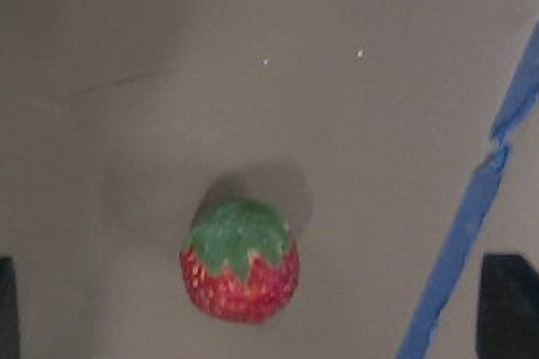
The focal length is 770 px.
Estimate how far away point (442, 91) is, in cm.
21.2
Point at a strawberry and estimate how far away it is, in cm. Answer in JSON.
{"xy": [239, 262], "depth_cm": 19.6}
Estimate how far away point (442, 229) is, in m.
0.23
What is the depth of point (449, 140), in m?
0.22
